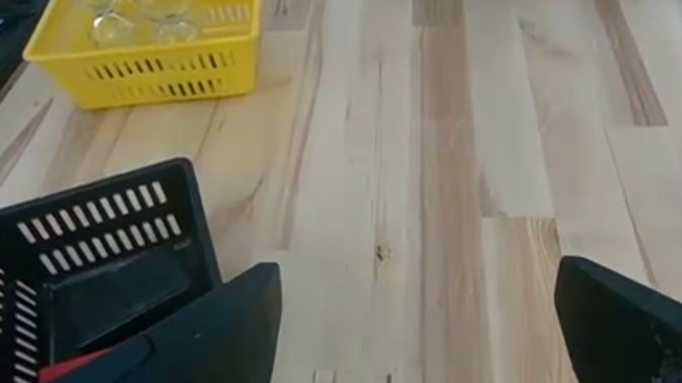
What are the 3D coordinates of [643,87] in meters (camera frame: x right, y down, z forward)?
(0.218, -0.075, 0.387)

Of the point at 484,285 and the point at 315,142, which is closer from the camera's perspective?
the point at 484,285

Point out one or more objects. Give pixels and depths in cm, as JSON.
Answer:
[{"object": "yellow tray", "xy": [149, 33], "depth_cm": 40.6}]

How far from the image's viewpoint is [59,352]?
29.0 cm

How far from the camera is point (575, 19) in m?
0.443

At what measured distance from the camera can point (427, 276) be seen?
1.005 feet

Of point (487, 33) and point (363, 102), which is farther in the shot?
point (487, 33)

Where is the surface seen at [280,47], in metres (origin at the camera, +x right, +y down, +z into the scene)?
(-0.048, -0.116, 0.451)

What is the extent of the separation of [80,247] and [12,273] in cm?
3.4

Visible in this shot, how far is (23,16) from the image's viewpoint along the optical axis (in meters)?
0.476

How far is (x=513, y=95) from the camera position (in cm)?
39.2

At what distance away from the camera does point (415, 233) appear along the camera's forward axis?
0.325m

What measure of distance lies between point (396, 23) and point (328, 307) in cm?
26.2

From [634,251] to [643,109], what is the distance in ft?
0.399

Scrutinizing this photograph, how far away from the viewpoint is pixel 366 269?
0.312 meters

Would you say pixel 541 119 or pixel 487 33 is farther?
pixel 487 33

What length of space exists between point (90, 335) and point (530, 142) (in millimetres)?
281

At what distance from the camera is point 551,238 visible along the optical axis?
31.4cm
